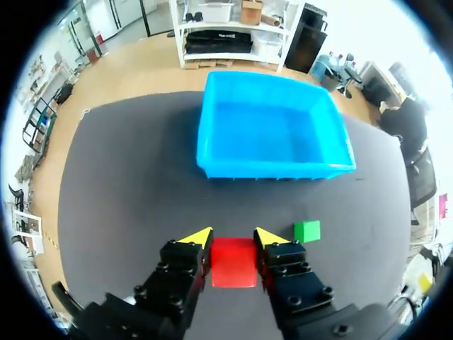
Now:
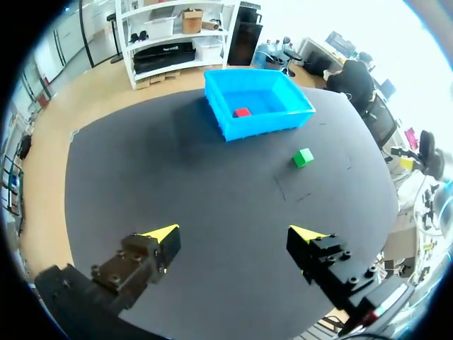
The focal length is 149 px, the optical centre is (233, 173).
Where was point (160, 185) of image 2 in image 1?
[127, 203]
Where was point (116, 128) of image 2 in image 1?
[115, 121]
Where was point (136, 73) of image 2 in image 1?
[187, 52]
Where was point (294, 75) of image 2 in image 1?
[350, 97]
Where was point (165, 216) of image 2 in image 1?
[123, 234]
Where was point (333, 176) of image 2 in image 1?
[338, 258]
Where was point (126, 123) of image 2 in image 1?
[124, 118]
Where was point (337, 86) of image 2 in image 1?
[391, 123]
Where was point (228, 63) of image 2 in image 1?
[286, 65]
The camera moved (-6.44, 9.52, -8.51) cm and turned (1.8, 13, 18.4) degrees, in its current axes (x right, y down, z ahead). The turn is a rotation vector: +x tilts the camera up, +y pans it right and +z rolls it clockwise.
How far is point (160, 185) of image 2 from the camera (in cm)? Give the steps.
Match in image 1: (127, 203)
Lens distortion: too large to triangulate
Depth by eye ≈ 24.2 cm
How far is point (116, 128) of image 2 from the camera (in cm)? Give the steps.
Match in image 1: (115, 121)
Lens distortion: too large to triangulate
Depth by eye ≈ 26.5 cm
